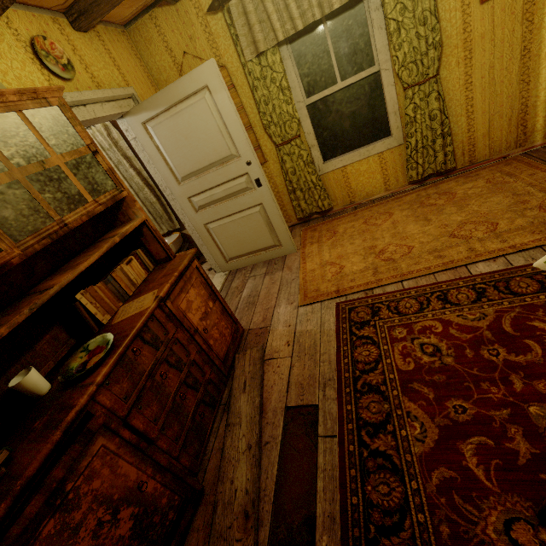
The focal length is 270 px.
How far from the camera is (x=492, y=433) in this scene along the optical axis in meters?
1.29

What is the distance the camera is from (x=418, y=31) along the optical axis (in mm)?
2617

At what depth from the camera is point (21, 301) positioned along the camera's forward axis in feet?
4.57

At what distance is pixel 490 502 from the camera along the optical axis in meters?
1.12

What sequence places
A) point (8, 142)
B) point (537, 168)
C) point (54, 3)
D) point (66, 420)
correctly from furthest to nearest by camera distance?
point (537, 168) > point (54, 3) > point (8, 142) > point (66, 420)

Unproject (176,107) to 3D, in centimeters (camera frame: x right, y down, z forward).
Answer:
(-95, -162, 268)

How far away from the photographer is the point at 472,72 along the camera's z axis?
9.22ft

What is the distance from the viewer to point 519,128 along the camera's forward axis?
9.92 feet

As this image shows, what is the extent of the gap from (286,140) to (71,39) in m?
2.21

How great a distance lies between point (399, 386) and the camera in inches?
64.2

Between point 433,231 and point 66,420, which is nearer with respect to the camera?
point 66,420

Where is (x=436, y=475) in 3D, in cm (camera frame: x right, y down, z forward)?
(75, 93, 125)

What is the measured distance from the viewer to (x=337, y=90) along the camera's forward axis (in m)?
3.16

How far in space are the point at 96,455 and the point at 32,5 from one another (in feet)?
10.4

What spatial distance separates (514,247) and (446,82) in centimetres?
199

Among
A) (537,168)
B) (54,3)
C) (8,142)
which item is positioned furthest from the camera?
(537,168)

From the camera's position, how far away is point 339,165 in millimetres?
3527

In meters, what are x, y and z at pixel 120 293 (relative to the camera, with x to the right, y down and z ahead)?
(-1.06, 0.14, 1.89)

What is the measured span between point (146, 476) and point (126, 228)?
4.79 ft

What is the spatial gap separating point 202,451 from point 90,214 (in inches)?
65.6

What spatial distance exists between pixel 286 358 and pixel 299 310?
540mm

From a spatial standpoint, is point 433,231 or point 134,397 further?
point 433,231
